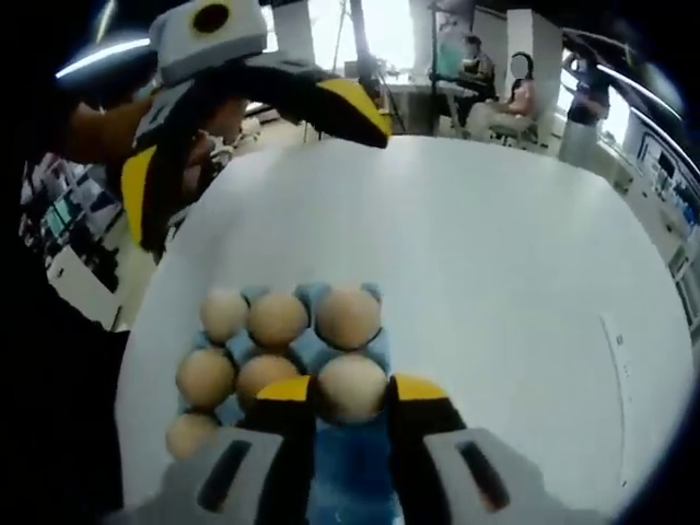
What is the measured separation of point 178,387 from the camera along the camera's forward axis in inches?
3.88

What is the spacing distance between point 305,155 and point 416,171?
0.680 ft

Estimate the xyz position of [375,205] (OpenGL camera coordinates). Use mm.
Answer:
(27, 77, -265)

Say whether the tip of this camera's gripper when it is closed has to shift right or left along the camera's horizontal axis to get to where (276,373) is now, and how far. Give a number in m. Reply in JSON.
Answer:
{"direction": "left", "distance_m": 0.051}

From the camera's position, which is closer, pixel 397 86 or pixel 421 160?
pixel 421 160

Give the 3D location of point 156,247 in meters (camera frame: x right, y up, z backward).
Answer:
(-0.700, 0.080, -0.600)

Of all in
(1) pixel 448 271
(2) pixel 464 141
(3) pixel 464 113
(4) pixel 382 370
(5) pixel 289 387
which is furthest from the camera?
(3) pixel 464 113

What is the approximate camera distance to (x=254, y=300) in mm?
154

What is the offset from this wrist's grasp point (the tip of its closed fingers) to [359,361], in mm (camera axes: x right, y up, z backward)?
(-8, 8, 15)

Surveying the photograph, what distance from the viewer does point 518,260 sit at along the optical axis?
196mm

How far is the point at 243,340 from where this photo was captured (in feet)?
0.438

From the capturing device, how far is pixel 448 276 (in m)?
0.193

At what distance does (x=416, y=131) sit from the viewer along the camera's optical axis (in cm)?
182.5

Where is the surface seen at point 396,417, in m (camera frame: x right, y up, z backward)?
(0.017, -0.057, -0.075)

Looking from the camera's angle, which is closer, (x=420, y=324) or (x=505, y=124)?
(x=420, y=324)

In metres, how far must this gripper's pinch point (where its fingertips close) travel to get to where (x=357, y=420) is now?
0.040

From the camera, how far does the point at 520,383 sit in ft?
0.406

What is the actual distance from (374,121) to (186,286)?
0.810 ft

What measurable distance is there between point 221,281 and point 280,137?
3062 mm

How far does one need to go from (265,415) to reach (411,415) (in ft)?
0.170

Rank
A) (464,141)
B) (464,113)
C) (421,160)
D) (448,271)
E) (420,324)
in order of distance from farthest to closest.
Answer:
(464,113) > (464,141) > (421,160) > (448,271) > (420,324)

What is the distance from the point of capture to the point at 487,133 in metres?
1.404

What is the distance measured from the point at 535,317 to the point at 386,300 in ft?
0.459

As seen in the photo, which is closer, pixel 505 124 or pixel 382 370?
pixel 382 370

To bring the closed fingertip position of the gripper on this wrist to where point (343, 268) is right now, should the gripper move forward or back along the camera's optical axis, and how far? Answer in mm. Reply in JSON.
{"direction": "forward", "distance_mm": 80}

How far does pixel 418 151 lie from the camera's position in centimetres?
37.0

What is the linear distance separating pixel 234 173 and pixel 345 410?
1.493 ft
